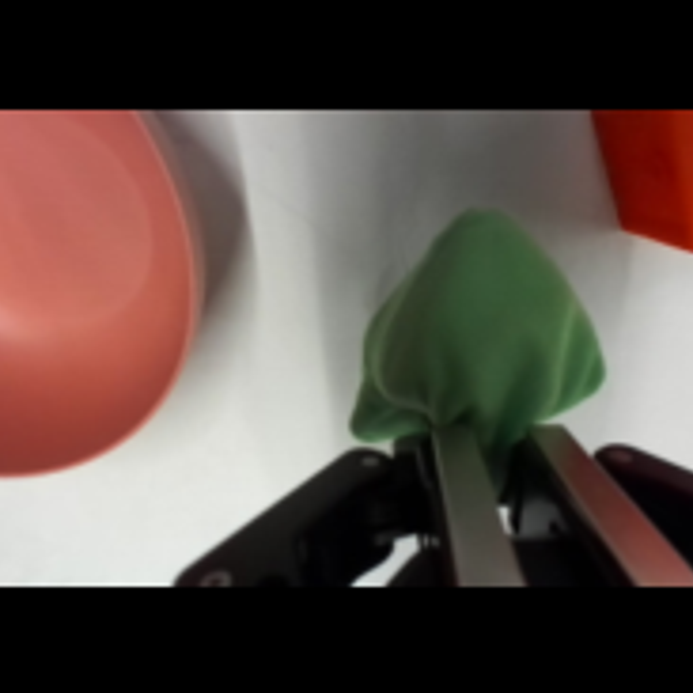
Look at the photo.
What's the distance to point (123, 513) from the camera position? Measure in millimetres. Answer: Seen from the camera, point (123, 513) lies at a depth of 260 millimetres.
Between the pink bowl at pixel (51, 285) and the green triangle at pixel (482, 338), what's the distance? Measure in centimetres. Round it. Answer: In the real scene, the pink bowl at pixel (51, 285) and the green triangle at pixel (482, 338) are separated by 19 centimetres, point to point.
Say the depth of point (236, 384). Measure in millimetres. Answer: Along the camera's viewing axis, point (236, 384) is 228 millimetres out.
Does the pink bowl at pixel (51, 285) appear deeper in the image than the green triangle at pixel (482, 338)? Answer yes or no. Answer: Yes.
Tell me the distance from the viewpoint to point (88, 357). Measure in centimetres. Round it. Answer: The estimated depth of point (88, 357) from the camera is 21 centimetres.
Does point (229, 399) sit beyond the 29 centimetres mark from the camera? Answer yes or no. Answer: No.
